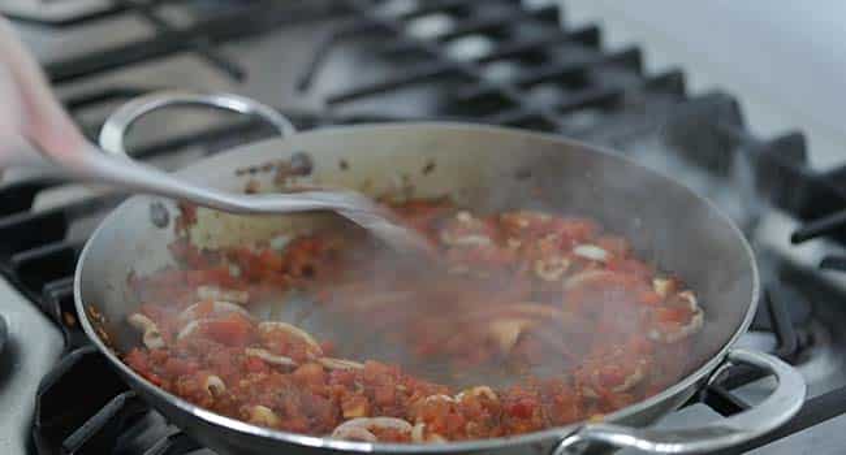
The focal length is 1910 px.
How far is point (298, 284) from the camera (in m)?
0.994
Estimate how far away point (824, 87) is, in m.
1.090
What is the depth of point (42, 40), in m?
1.255
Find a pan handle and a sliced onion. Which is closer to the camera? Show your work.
Pan handle: pixel (182, 98), depth ≈ 97.8 cm
Sliced onion: pixel (366, 427), depth ≈ 83.1 cm
Comparison: 83.1 < 97.8
Answer: sliced onion
